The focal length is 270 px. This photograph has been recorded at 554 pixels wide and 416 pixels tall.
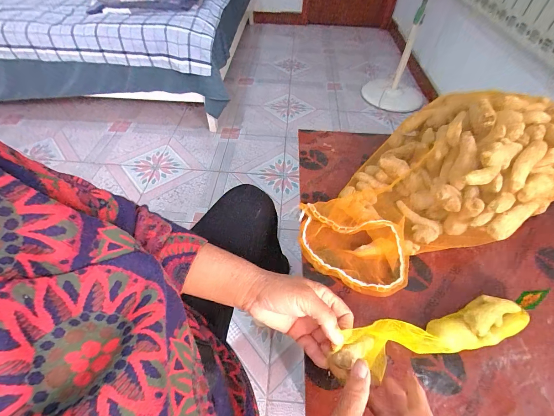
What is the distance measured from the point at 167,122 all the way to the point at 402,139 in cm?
142.5

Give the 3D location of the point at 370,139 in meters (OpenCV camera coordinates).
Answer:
(0.244, -0.179, 0.695)

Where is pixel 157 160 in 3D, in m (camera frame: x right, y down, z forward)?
(-0.576, -0.229, 1.286)

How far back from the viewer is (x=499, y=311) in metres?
0.361

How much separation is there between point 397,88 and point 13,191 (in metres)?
2.037

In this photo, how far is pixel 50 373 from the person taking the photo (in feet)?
0.475

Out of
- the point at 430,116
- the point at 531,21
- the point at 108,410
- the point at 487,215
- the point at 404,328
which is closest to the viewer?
the point at 108,410

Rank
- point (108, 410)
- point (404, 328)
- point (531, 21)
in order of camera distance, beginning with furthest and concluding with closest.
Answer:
point (531, 21)
point (404, 328)
point (108, 410)

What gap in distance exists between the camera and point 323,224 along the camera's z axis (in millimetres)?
475

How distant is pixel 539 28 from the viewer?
43.00 inches

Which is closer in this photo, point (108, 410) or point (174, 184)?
point (108, 410)

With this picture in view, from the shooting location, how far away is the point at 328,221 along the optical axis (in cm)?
46.7

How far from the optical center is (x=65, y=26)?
1143mm

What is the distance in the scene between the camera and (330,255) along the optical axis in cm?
45.0

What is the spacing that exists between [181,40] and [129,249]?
1.209 m

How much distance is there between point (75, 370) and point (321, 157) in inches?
22.06

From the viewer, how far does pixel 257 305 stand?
29.8 centimetres

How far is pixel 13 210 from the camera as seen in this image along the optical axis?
16.3 cm

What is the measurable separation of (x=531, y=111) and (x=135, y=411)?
2.141ft

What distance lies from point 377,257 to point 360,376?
0.227 meters

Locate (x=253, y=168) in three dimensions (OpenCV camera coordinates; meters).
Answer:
(-0.115, -0.192, 1.301)

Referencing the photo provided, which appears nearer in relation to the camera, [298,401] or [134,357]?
[134,357]

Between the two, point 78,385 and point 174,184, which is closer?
point 78,385
